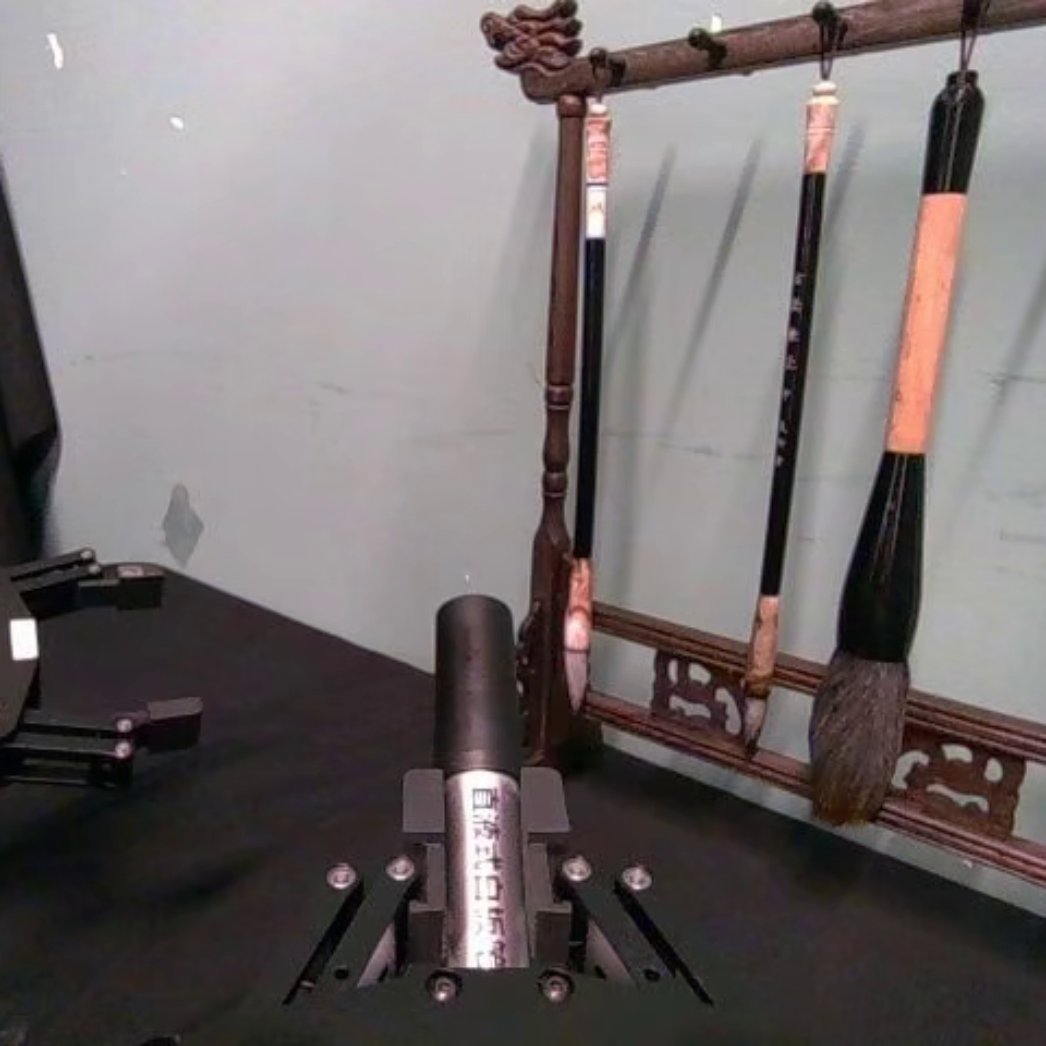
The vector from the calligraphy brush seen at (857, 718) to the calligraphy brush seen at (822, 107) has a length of 21 cm.
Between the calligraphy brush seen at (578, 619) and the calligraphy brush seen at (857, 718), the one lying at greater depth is the calligraphy brush seen at (578, 619).
